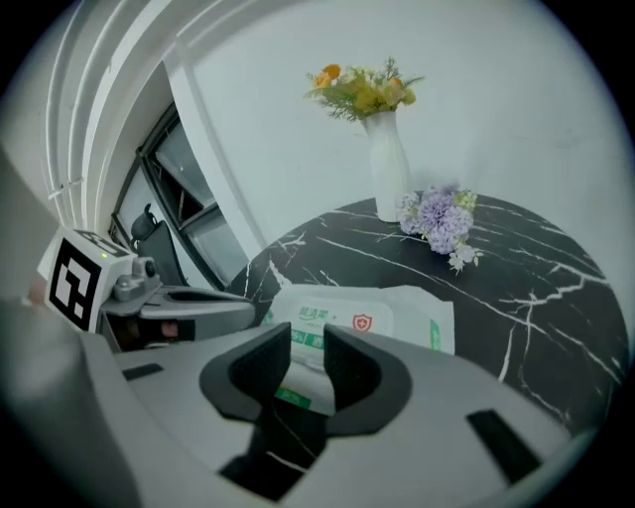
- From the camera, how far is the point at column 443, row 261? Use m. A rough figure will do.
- Its depth is about 0.18 meters.
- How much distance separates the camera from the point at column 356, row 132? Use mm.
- I'd say 430 millimeters.
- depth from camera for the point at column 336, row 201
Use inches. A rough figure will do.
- It's 23 inches away.
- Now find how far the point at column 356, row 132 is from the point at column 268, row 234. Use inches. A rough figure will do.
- Straight line: 23 inches.
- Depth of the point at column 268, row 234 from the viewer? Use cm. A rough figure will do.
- About 72 centimeters.
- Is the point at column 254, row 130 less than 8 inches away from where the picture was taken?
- no
